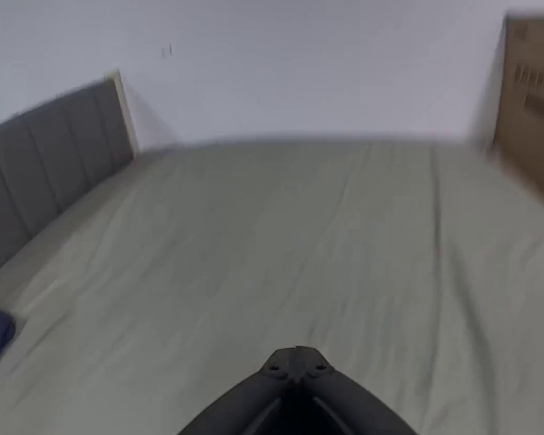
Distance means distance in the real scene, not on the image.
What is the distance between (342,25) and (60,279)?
1074 mm

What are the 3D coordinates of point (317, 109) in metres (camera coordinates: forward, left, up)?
(1.021, -0.161, 0.393)

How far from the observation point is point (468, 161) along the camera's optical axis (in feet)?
2.522

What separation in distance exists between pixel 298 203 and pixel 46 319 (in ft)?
1.893

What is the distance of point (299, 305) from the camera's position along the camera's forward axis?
16.29 inches

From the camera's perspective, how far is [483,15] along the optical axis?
0.674 meters

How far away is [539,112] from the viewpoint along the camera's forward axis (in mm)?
579

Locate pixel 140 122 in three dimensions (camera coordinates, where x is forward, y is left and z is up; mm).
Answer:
(1192, 586, 420)

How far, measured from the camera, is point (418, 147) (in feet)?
2.876

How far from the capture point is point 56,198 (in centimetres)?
81.7

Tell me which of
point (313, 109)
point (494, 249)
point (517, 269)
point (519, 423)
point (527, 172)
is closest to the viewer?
point (519, 423)

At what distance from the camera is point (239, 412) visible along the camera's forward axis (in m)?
0.062

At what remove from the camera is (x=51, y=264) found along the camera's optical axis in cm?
57.2

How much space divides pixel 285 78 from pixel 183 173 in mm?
489

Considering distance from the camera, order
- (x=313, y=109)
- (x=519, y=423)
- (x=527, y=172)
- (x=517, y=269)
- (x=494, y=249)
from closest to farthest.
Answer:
1. (x=519, y=423)
2. (x=517, y=269)
3. (x=494, y=249)
4. (x=527, y=172)
5. (x=313, y=109)

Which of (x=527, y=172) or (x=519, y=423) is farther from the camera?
(x=527, y=172)

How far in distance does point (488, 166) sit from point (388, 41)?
523 millimetres

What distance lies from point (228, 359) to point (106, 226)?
52.0 centimetres

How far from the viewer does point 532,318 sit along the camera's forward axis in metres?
0.307

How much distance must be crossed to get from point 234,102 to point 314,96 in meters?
0.301

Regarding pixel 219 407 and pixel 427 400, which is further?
pixel 427 400

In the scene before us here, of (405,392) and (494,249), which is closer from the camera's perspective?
(405,392)

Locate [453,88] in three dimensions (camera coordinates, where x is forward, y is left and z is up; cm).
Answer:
(85.4, -63.3, 46.8)
